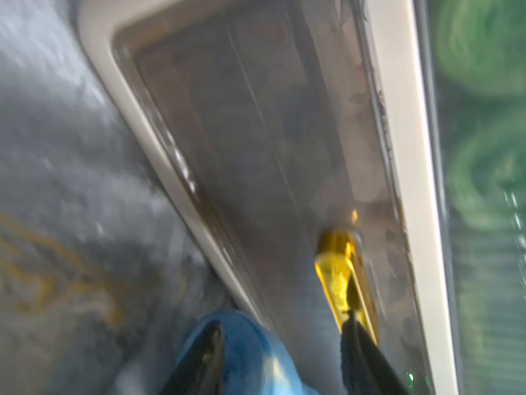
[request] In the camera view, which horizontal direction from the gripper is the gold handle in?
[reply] right
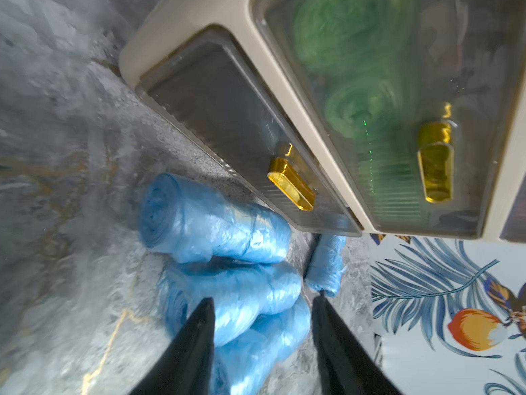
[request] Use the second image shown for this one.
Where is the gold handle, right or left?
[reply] right
